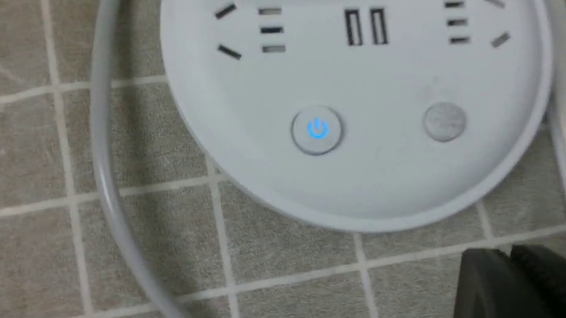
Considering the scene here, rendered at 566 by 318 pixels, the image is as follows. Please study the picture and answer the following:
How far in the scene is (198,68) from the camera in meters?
0.172

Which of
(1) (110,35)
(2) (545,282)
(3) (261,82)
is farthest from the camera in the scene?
(1) (110,35)

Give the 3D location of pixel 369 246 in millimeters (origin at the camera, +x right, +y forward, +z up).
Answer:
(31, 197, -31)

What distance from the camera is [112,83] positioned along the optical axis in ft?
0.646

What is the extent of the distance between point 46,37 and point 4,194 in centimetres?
5.6

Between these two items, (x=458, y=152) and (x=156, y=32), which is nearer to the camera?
(x=458, y=152)

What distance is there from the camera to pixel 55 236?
0.188 meters

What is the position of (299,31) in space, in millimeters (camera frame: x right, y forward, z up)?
(5, 176, 41)

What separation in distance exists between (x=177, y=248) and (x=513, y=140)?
11.8 cm

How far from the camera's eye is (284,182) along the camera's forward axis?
0.170 meters

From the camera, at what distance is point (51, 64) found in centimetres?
19.3

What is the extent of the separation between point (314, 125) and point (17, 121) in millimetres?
102

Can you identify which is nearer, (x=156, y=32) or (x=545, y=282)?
(x=545, y=282)

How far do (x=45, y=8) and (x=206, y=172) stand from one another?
80 mm

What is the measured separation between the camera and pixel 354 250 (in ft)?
0.645

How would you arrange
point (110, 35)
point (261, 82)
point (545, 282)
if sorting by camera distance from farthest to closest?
point (110, 35) > point (261, 82) > point (545, 282)

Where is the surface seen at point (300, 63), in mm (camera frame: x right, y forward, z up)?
(5, 174, 30)

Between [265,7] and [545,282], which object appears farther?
[265,7]

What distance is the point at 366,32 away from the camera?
7.02 inches

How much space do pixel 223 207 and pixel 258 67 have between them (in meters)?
0.052

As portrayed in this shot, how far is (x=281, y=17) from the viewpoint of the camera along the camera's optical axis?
176 mm

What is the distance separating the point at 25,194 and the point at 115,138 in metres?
0.034

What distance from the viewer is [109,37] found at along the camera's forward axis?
0.632 ft
